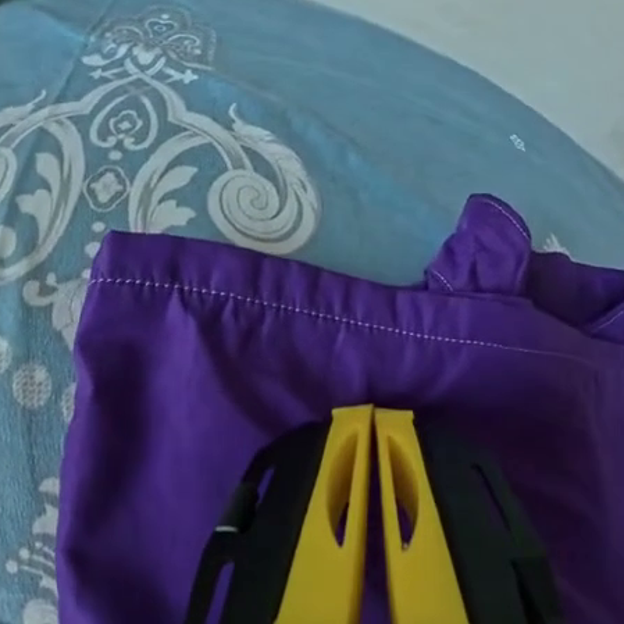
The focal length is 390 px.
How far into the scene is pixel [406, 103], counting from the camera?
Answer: About 0.456 m from the camera.
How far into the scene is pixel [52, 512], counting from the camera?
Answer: About 0.166 m from the camera.
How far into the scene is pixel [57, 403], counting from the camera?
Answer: About 0.194 m from the camera.
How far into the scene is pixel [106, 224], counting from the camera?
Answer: About 0.254 m from the camera.
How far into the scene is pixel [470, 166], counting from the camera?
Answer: About 0.444 m from the camera.
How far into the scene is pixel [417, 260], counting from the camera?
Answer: About 0.333 m from the camera.
